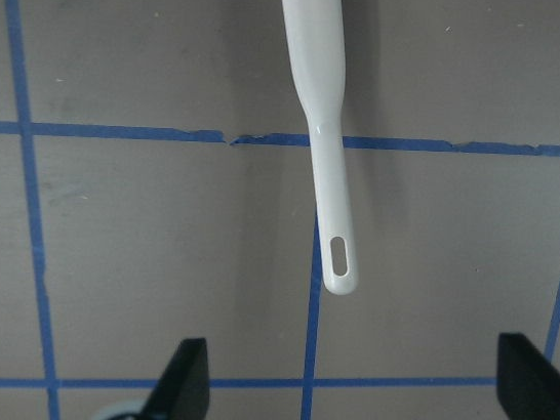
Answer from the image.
Input: What distance lies between the handle at (329,174) and the tips of the gripper? (in inches) Roughly is fine.
Output: 7
